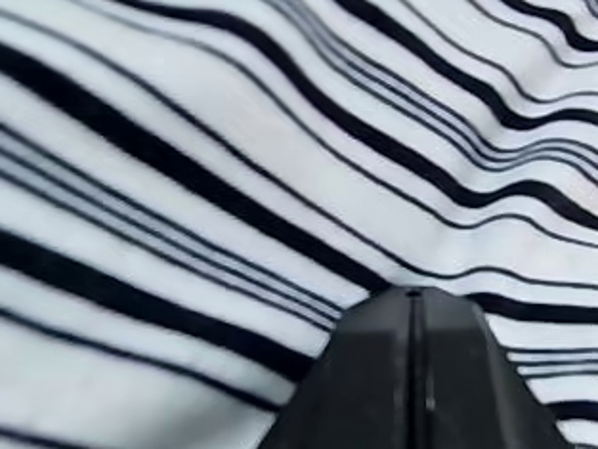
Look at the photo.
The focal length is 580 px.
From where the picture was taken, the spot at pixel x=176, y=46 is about 4 inches away.
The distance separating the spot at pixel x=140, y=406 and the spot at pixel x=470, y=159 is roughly 3 inches.
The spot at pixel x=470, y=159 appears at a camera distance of 5 inches.
